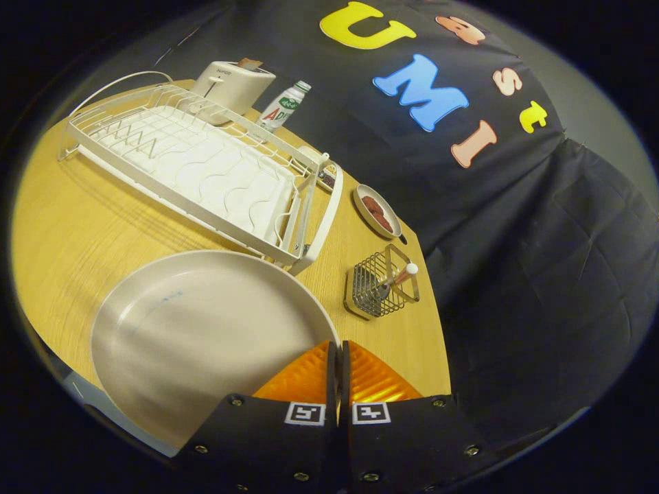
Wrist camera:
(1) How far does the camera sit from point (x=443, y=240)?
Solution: 111.7 cm
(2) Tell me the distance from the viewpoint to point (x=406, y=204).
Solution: 101.3 cm
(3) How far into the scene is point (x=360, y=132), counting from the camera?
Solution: 76.0 cm
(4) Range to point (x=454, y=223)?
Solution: 109.5 cm
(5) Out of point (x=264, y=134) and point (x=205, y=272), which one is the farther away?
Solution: Point (x=264, y=134)
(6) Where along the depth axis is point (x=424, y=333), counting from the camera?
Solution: 47.8 cm
